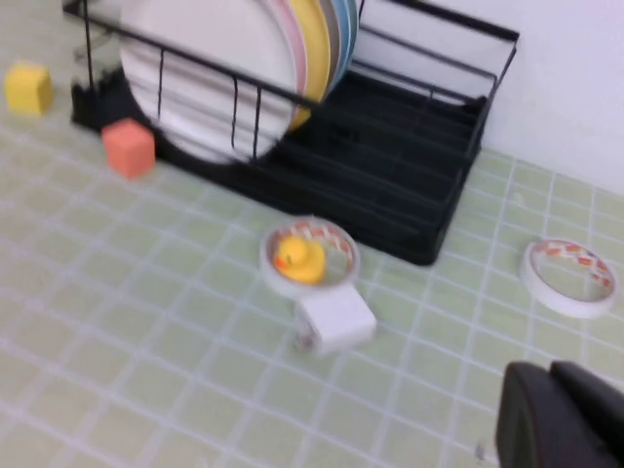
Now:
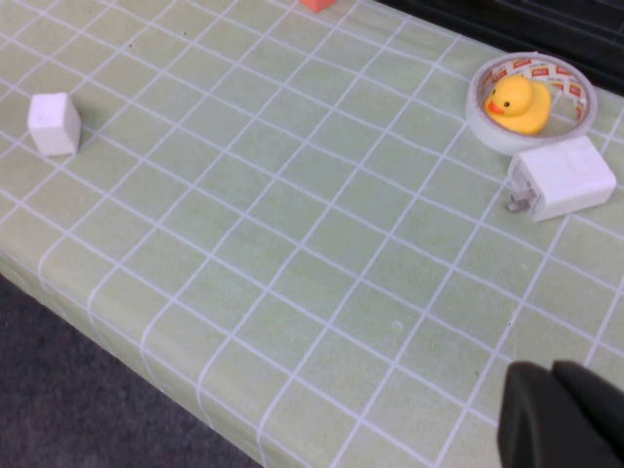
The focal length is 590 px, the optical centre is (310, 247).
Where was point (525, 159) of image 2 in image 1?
[305, 305]
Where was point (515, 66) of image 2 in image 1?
[297, 228]
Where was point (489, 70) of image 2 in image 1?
[277, 231]
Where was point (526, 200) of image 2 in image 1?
[310, 337]
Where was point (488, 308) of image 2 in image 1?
[282, 437]
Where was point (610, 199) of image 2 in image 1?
[375, 335]
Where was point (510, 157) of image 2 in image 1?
[295, 302]
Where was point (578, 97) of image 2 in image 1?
[346, 252]
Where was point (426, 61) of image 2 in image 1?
[226, 223]
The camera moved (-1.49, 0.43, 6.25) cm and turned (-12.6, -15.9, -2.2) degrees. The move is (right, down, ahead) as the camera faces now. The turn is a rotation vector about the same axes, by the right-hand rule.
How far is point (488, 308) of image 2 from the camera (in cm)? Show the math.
Match in image 1: (282, 437)
Lens distortion: small
Corrected for the turn = (282, 437) rotated by (12.6, 15.9, 2.2) degrees = (442, 305)
Disparity in x = 442 − 488 = -46 px
Pixels from centre = 442 − 310 = 132 px
Depth = (focal length × move right − pixels from centre × move ahead) ÷ disparity = (590 × (-1.49) − 132 × 6.25) ÷ (-46) = (-879.1 − 825) ÷ (-46) = -1704.1 ÷ (-46) = 37.0 cm
